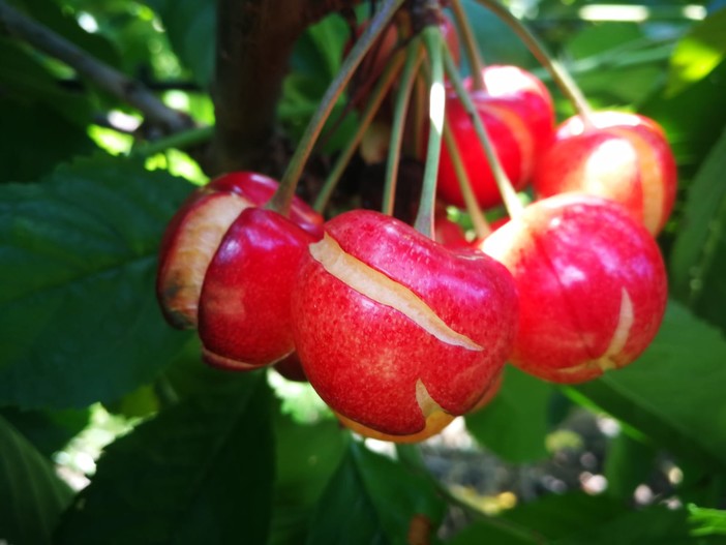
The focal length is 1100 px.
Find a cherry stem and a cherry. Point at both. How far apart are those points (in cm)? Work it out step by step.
Cherry stem: at (434, 131), depth: about 13.4 cm
Cherry: at (398, 324), depth: about 11.6 cm
Offset across the image: about 2.3 cm
Depth offset = 13.4 - 11.6 = 1.8 cm
Straight-line distance = sqrt(offset across the image^2 + depth offset^2) = sqrt(2.3^2 + 1.8^2) = 2.9 cm
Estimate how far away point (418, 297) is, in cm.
11.7
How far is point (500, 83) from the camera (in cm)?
16.4
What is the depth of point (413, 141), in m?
0.165
